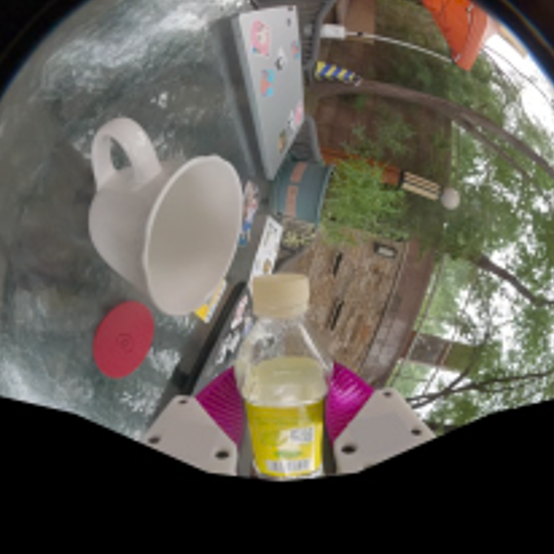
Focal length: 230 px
Could you estimate how far the surface at (98, 294) is from the camera? [centimeters] Answer in a sentence.
The camera is 16.0 cm from the surface at (98, 294).

Does the surface at (141, 116) appear closer to the camera than the surface at (342, 216) in this picture?
Yep.

Need depth of the surface at (299, 125) from the camera. [centimeters] Tell me briefly.
Roughly 45.3 cm from the viewpoint.

How far is the surface at (100, 302) from where the picture was taken? [centimeters] Answer in a sentence.
That's 16.5 cm.

What's the range from the camera to the surface at (291, 103)? [centimeters] Tell me briefly.
Somewhere near 36.6 cm.

how far between the surface at (189, 278) and the surface at (141, 116)
[centimeters] Tell me briefly.
Close to 14.6 cm.

What's the distance from my viewpoint to the surface at (189, 278)? [centimeters] Answer in a sentence.
The depth is 15.6 cm.

